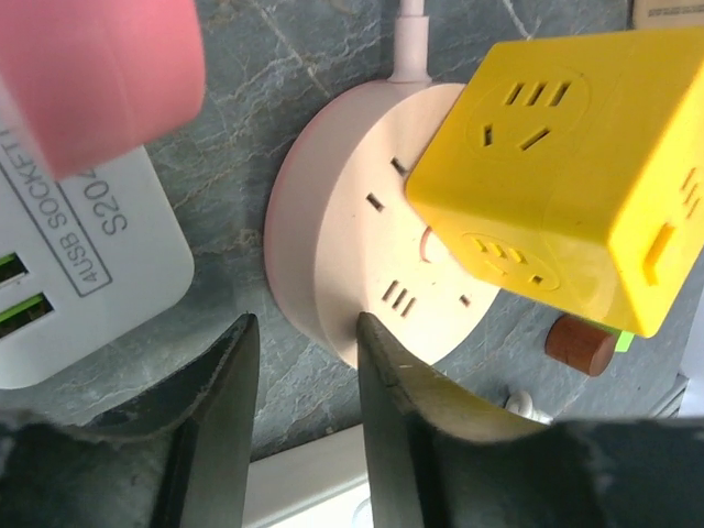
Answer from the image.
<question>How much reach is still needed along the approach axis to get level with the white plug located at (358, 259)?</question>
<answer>1.1 centimetres or so.</answer>
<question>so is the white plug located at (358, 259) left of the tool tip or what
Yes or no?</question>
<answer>No.</answer>
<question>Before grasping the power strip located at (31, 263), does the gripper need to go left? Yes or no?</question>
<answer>Yes.</answer>
